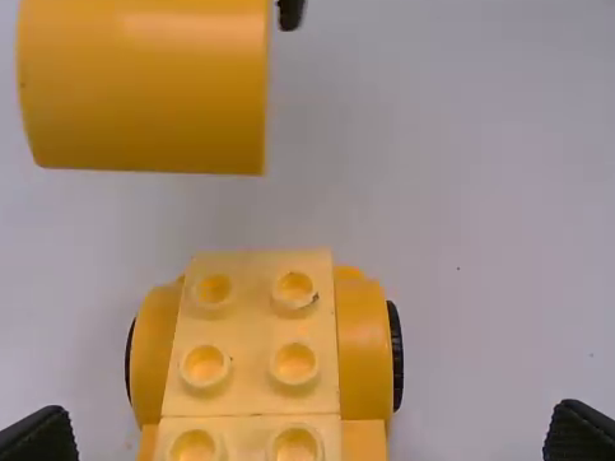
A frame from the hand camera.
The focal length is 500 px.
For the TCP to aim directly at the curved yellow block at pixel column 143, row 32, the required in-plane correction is 2.2 cm left and 7.0 cm up.
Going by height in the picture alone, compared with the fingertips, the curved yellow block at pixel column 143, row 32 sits higher.
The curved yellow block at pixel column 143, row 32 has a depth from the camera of 6.3 cm.
